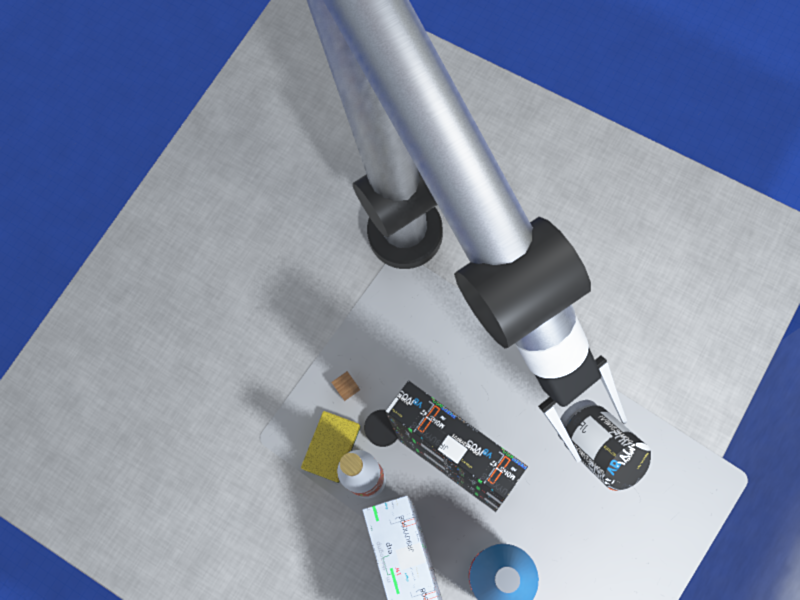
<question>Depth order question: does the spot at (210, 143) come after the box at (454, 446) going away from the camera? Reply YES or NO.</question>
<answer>YES.</answer>
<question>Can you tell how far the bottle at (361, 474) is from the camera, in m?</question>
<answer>1.24</answer>
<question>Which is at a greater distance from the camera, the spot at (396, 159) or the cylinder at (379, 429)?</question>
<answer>cylinder at (379, 429)</answer>
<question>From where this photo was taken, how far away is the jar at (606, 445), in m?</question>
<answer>1.10</answer>
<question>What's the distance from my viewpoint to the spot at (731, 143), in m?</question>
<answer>2.27</answer>
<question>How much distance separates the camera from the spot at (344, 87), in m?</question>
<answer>1.08</answer>
